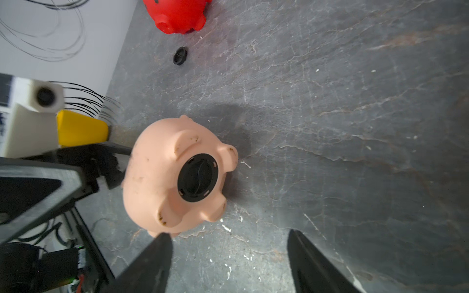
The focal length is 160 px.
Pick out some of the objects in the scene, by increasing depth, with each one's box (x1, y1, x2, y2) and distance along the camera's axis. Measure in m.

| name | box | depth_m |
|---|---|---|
| black plastic cap | [177, 154, 218, 202] | 0.148 |
| red piggy bank | [143, 0, 212, 34] | 0.272 |
| black plastic cap | [173, 47, 188, 65] | 0.325 |

